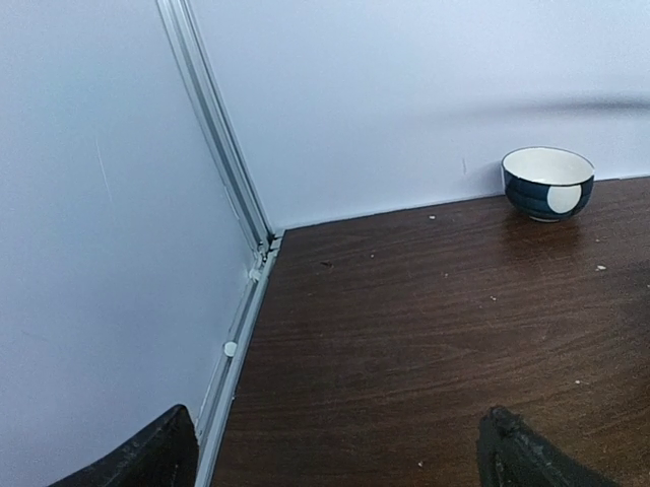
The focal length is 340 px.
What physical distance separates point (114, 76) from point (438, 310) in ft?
1.207

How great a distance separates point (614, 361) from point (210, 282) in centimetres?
39.8

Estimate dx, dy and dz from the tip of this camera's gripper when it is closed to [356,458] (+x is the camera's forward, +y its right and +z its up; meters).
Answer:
(0.110, 0.015, -0.085)

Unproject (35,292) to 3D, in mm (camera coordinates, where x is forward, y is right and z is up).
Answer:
(156, -186, -24)

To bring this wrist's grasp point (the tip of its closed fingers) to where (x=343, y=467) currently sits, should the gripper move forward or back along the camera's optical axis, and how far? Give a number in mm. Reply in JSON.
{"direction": "forward", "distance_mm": 107}

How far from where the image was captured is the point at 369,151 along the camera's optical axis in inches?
17.20

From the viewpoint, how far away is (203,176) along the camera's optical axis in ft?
1.271

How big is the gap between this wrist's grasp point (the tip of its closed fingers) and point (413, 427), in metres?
0.147

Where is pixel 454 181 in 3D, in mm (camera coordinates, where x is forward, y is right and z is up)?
(445, 167, 100)

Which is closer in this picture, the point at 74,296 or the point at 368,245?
the point at 74,296

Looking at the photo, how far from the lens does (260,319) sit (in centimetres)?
34.3

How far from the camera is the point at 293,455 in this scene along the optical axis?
21.4 centimetres

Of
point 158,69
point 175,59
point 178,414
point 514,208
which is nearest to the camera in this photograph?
point 178,414

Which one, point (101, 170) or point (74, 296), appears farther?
point (101, 170)

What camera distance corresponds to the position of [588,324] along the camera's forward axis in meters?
0.230

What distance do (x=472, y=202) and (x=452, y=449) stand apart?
32.5cm

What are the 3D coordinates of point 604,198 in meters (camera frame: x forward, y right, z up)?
(0.359, 0.367, 0.075)

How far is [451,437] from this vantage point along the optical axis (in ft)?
0.648

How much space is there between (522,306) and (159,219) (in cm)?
34.5

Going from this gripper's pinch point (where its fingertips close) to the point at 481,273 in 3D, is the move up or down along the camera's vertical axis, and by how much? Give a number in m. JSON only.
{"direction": "up", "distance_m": 0.034}

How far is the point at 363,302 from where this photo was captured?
328 mm

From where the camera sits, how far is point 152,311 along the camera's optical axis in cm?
26.6

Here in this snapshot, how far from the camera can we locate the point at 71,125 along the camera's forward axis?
0.638 feet

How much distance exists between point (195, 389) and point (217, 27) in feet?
1.377

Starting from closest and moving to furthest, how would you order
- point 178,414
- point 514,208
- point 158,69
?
point 178,414, point 158,69, point 514,208

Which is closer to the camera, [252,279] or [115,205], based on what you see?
[115,205]

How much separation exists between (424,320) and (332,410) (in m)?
0.112
